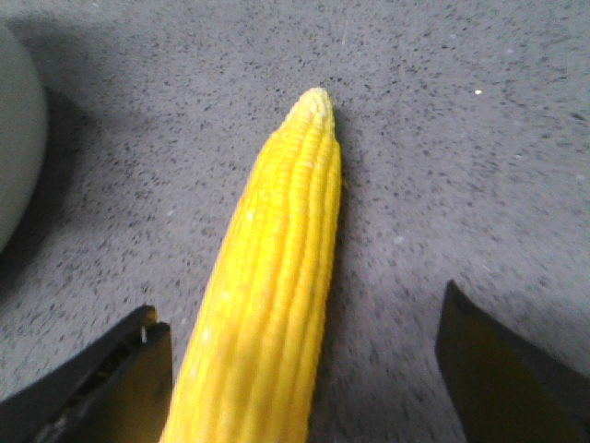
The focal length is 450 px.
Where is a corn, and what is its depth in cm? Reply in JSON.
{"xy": [246, 377], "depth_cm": 15.6}
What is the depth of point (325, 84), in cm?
26.7
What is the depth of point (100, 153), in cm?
27.3
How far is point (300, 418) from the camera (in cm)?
15.9
